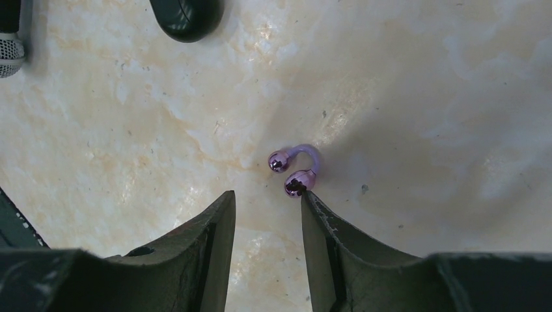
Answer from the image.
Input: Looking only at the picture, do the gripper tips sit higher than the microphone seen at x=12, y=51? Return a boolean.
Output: False.
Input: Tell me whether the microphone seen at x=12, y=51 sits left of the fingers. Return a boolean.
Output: true
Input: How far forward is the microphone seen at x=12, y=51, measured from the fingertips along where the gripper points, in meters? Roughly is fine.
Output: I'd say 0.15 meters.
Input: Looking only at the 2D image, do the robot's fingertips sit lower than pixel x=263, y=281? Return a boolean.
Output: False.
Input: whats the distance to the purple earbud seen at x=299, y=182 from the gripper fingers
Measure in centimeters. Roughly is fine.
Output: The gap is 2 centimeters.
